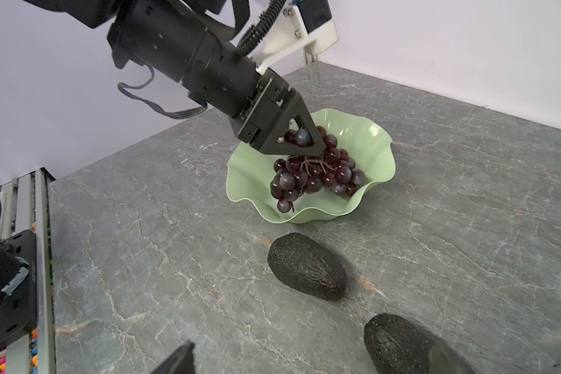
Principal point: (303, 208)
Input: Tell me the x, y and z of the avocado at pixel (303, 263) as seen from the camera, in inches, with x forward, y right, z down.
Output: 10.7, -0.3, 2.2
